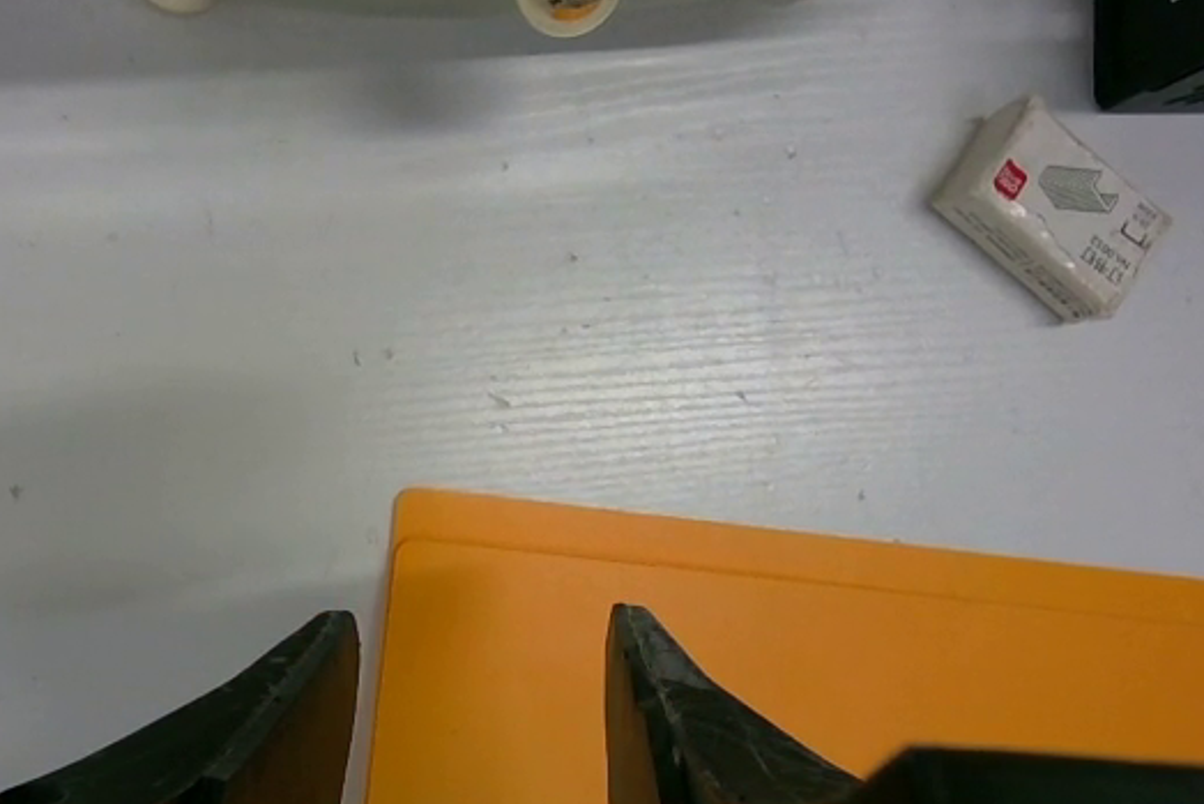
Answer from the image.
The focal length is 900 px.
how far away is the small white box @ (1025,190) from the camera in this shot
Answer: 22 centimetres
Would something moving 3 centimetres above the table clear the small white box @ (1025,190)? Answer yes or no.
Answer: yes
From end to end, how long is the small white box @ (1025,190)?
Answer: 6 centimetres
